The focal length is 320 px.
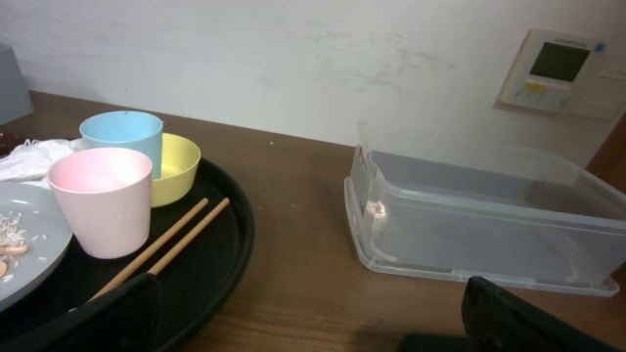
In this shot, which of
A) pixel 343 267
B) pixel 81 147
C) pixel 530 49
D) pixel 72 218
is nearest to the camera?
pixel 72 218

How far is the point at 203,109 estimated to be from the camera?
1.983ft

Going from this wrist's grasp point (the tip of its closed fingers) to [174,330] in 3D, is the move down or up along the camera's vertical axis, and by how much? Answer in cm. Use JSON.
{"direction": "down", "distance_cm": 8.6}

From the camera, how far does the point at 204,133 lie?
0.57 meters

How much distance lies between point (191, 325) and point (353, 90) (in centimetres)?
46.8

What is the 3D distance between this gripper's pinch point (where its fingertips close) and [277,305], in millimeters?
209

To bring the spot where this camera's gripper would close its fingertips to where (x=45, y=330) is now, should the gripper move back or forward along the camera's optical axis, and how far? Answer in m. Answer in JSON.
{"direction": "back", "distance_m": 0.034}

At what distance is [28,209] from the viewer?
0.32 m

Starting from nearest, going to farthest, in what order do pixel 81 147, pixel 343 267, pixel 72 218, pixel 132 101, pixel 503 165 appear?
pixel 72 218, pixel 343 267, pixel 81 147, pixel 503 165, pixel 132 101

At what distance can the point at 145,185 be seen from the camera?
27.4 cm

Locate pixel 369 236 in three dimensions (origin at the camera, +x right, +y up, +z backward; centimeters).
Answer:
(6.3, -6.6, -34.0)

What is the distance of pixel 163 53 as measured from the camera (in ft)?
1.83

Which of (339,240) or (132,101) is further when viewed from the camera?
(132,101)

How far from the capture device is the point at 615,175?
594 mm

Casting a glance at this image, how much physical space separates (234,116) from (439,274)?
1.471 feet

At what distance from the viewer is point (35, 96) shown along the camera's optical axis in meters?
0.57

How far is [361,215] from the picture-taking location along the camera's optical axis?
359 millimetres

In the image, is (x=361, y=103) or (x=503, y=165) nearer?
(x=503, y=165)

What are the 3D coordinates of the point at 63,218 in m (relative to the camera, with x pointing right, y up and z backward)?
(-0.241, -0.043, -0.306)

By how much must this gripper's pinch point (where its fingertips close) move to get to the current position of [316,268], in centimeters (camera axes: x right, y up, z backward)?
(0.7, -6.3, -23.7)

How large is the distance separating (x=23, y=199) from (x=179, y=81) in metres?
0.33

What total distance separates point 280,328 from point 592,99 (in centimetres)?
67.2

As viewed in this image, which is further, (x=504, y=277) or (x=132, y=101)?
(x=132, y=101)

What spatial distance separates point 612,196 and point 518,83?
0.857 feet

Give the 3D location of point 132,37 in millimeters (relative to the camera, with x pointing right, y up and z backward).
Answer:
(-308, 238, -546)

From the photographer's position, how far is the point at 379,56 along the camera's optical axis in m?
0.55

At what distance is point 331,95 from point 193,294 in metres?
0.42
